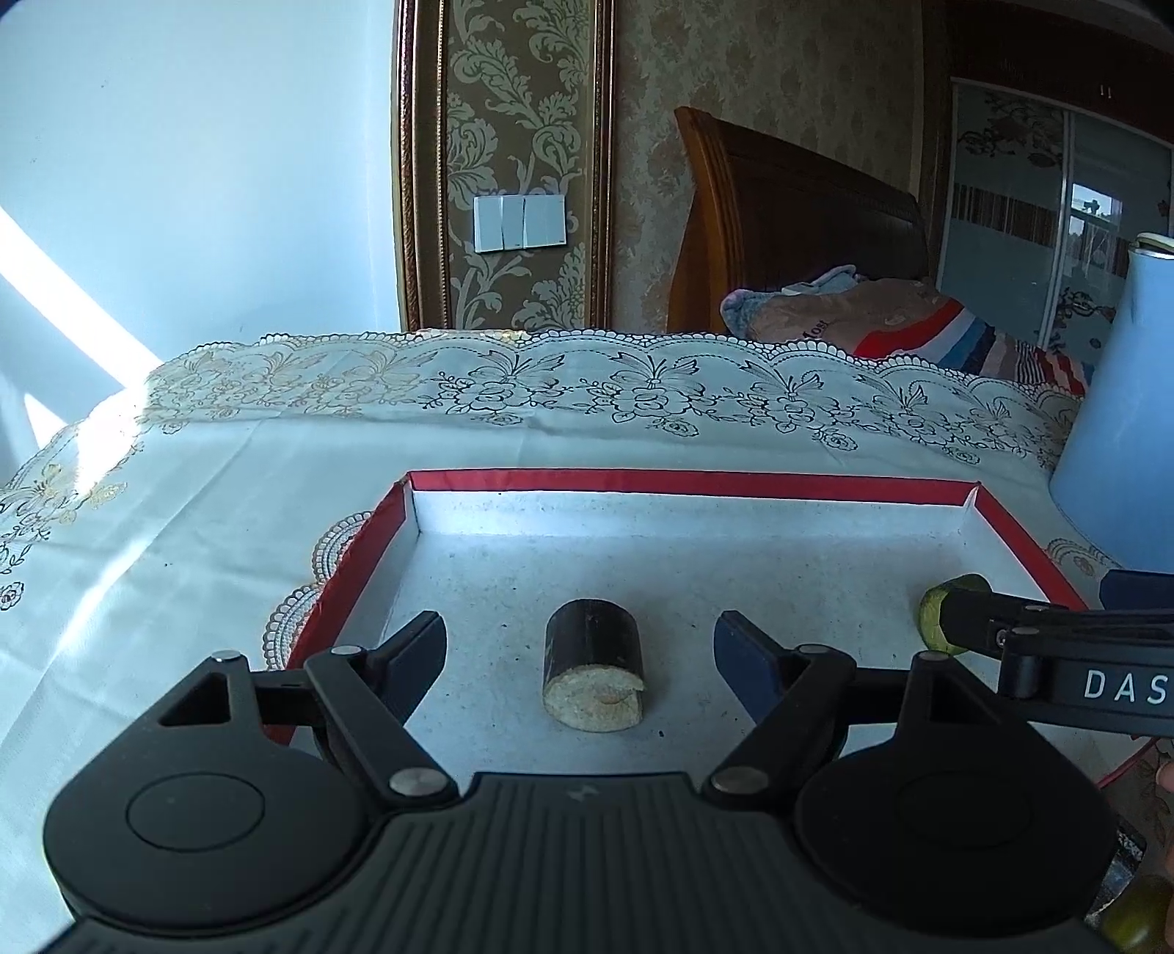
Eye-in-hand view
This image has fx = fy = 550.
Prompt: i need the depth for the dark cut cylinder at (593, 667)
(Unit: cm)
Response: Approx. 15.9 centimeters.

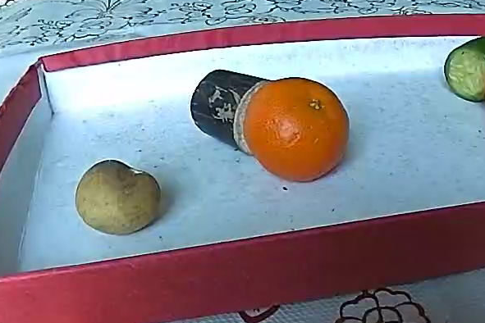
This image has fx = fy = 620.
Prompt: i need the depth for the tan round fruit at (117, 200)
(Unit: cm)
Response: Approx. 21.5 centimeters.

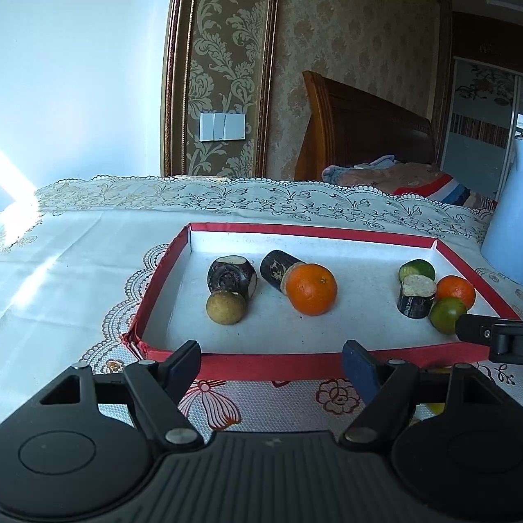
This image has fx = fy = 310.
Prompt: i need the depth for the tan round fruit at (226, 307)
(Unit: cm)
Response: Approx. 22.4 centimeters.

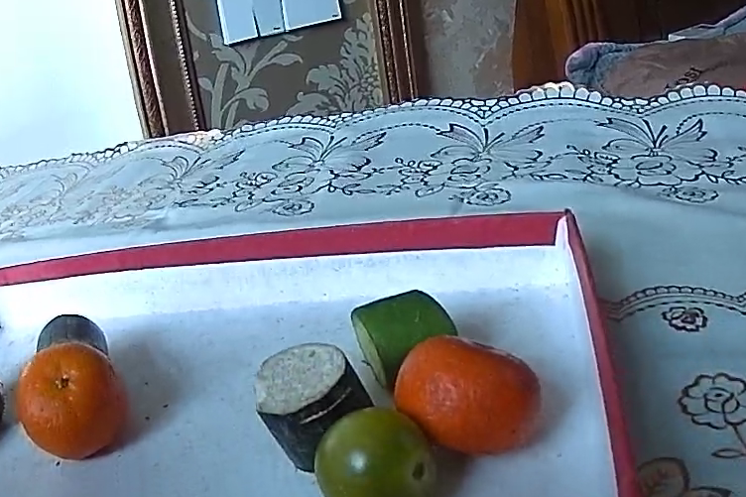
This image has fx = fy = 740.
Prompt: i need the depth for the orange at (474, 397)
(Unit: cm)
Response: Approx. 21.1 centimeters.

